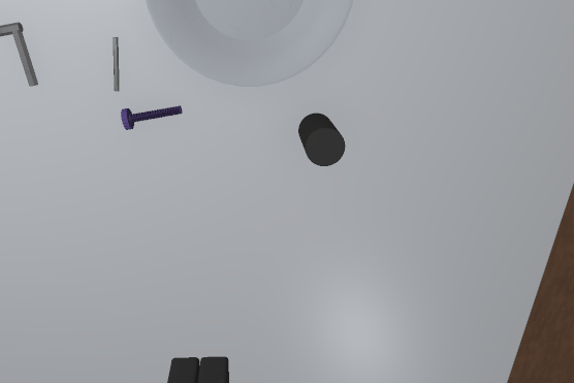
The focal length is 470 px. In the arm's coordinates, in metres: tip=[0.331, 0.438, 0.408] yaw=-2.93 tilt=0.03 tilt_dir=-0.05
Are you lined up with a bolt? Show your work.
Bolt: pixel (145, 116)
Going straight down, the gripper lands at: (236, 134)
Error right in the picture ≈ -0.082 m
Error up in the picture ≈ 0.021 m
Picture right, in the arm's axes = (cos(yaw), sin(yaw)) = (cos(-2.93), sin(-2.93)) = (-0.978, -0.210)
Picture up, in the arm's axes = (-sin(yaw), cos(yaw)) = (0.210, -0.978)
Move = error right × picture right + error up × picture up = -0.082 × (-0.978, -0.210) + 0.021 × (0.210, -0.978) = (0.085, -0.003) m
Target = tip + move = (0.331, 0.438) + (0.085, -0.003) = (0.416, 0.435) m
Distance to move = √(0.085² + (-0.003)²) = 0.085 m
Lined up (within 0.02 m)? 0.085 ≥ 0.02, so no
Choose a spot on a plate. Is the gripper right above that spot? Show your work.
Plate: pixel (249, 0)
Going straight down, the gripper lands at: (236, 134)
Error right in the picture ≈ 0.013 m
Error up in the picture ≈ 0.117 m
Picture right, in the arm's axes = (cos(yaw), sin(yaw)) = (cos(-2.93), sin(-2.93)) = (-0.978, -0.210)
Picture up, in the arm's axes = (-sin(yaw), cos(yaw)) = (0.210, -0.978)
Move = error right × picture right + error up × picture up = 0.013 × (-0.978, -0.210) + 0.117 × (0.210, -0.978) = (0.012, -0.117) m
Target = tip + move = (0.331, 0.438) + (0.012, -0.117) = (0.343, 0.321) m
Distance to move = √(0.012² + (-0.117)²) = 0.118 m
Lined up (within 0.02 m)? 0.118 ≥ 0.02, so no
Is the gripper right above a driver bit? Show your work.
Driver bit: pixel (116, 63)
Going straight down, the gripper lands at: (236, 134)
Error right in the picture ≈ -0.106 m
Error up in the picture ≈ 0.067 m
Picture right, in the arm's axes = (cos(yaw), sin(yaw)) = (cos(-2.93), sin(-2.93)) = (-0.978, -0.210)
Picture up, in the arm's axes = (-sin(yaw), cos(yaw)) = (0.210, -0.978)
Move = error right × picture right + error up × picture up = -0.106 × (-0.978, -0.210) + 0.067 × (0.210, -0.978) = (0.118, -0.043) m
Target = tip + move = (0.331, 0.438) + (0.118, -0.043) = (0.449, 0.395) m
Distance to move = √(0.118² + (-0.043)²) = 0.126 m
Lined up (within 0.02 m)? 0.126 ≥ 0.02, so no
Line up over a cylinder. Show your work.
Cylinder: pixel (321, 139)
Going straight down, the gripper lands at: (236, 134)
Error right in the picture ≈ 0.070 m
Error up in the picture ≈ 0.011 m
Picture right, in the arm's axes = (cos(yaw), sin(yaw)) = (cos(-2.93), sin(-2.93)) = (-0.978, -0.210)
Picture up, in the arm's axes = (-sin(yaw), cos(yaw)) = (0.210, -0.978)
Move = error right × picture right + error up × picture up = 0.070 × (-0.978, -0.210) + 0.011 × (0.210, -0.978) = (-0.066, -0.025) m
Target = tip + move = (0.331, 0.438) + (-0.066, -0.025) = (0.265, 0.413) m
Distance to move = √((-0.066)² + (-0.025)²) = 0.071 m
Lined up to begin with (within 0.02 m)? 0.071 ≥ 0.02, so no
